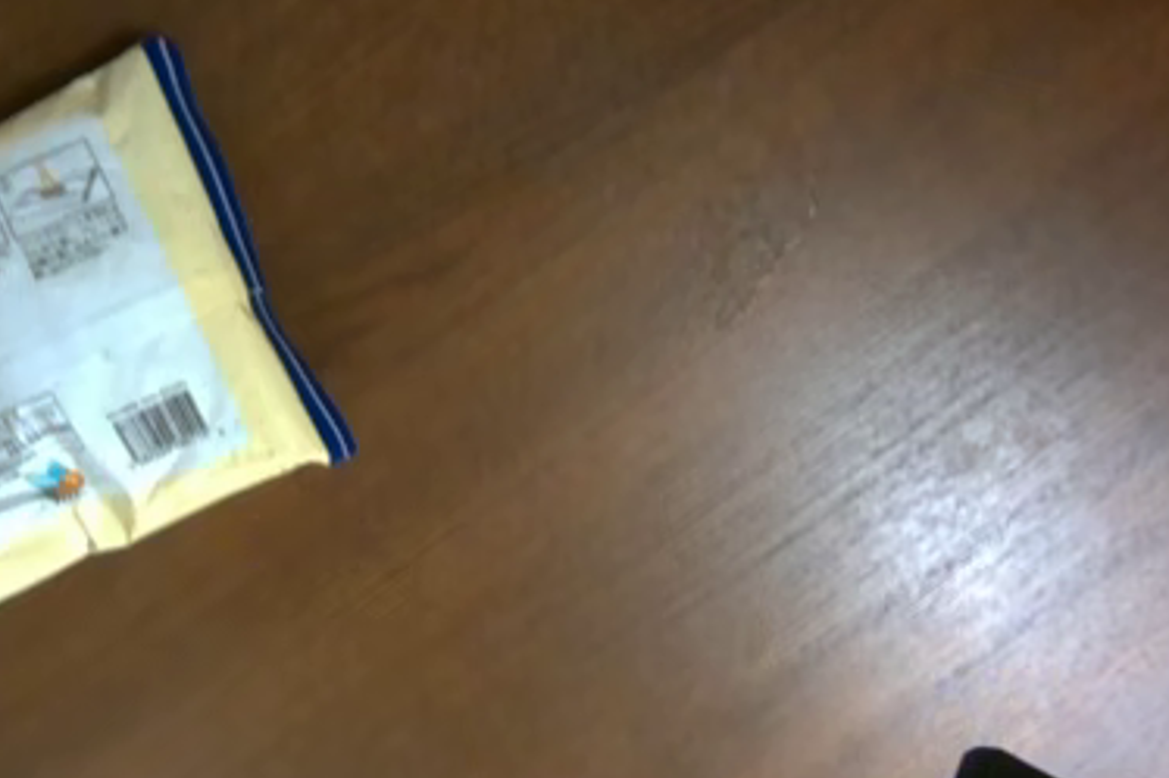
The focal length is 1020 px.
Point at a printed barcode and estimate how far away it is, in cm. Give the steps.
Location: (157, 426)
Edges: (122, 442), (196, 408)
Size in the image = sqrt((196 - 122)^2 + (442 - 408)^2) = 81 px
True size: about 2.5 cm
Distance from the camera = focal length * true size / size in the image = 1020 * 2.5 / 81 = 31.5 cm
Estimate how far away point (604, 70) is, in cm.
32.4
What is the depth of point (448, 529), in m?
0.351
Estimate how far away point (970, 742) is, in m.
0.385
